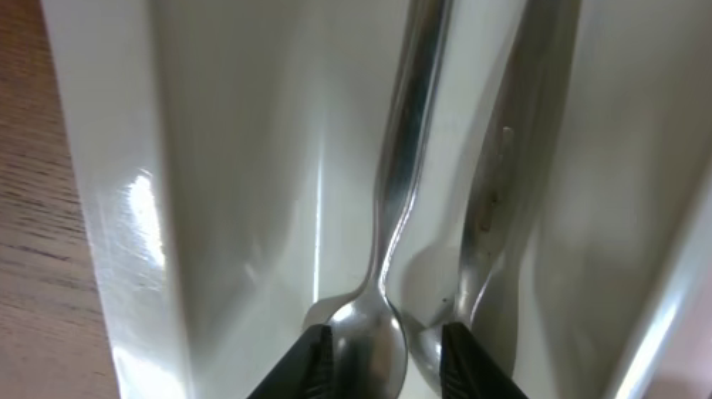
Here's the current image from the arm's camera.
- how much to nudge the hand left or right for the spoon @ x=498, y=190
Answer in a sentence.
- It comes to 2.7 cm to the right.
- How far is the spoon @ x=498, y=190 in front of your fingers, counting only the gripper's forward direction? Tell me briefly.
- About 2.9 cm, forward only.
